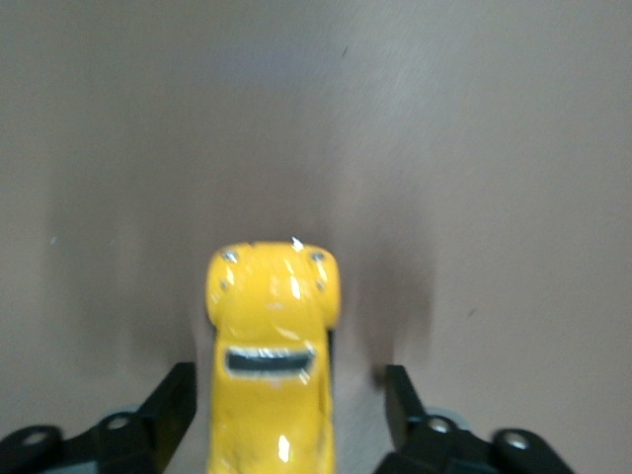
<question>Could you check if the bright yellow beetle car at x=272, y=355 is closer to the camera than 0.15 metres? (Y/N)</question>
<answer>Y.</answer>
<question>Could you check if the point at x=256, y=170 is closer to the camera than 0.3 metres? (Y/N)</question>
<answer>Y.</answer>
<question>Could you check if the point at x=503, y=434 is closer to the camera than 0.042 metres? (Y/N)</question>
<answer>N.</answer>
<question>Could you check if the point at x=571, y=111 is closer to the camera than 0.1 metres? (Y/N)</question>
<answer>N.</answer>
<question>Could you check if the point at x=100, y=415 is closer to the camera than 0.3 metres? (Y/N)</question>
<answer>Y.</answer>
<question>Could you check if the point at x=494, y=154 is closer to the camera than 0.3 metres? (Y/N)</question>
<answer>Y.</answer>
